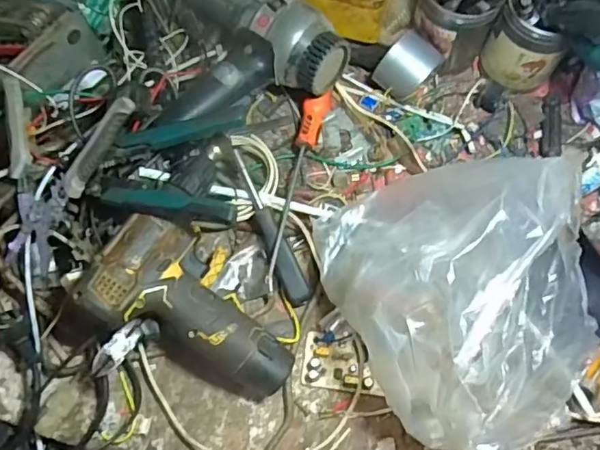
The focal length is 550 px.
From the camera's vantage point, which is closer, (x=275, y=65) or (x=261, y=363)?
(x=261, y=363)

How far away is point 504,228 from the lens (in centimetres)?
37.1

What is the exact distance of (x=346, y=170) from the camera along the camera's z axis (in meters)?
0.584

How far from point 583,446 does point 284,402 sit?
273 mm

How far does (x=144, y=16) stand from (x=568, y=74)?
1.568 feet

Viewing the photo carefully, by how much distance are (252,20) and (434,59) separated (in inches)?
7.57

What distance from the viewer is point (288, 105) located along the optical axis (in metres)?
0.613

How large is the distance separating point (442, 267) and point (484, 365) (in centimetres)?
11.5

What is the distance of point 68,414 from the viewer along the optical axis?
0.498 m

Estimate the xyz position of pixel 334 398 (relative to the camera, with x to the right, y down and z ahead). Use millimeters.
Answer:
(32, 161, 510)

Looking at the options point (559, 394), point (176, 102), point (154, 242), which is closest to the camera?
point (559, 394)

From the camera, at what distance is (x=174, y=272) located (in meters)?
0.479

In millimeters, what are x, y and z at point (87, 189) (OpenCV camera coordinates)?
(-190, -32, 491)

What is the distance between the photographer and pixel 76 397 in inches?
19.64

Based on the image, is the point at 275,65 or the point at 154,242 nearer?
the point at 154,242

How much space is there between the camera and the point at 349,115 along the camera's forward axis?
1.995ft

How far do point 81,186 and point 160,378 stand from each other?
191 mm

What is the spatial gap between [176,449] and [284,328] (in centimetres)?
14.6

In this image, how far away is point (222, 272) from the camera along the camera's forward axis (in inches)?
21.26

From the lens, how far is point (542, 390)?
0.424 meters

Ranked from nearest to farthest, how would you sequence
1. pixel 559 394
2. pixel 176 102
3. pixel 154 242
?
pixel 559 394, pixel 154 242, pixel 176 102

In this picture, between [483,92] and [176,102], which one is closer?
[176,102]

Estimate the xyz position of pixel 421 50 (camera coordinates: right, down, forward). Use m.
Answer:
(0.126, -0.181, 0.569)
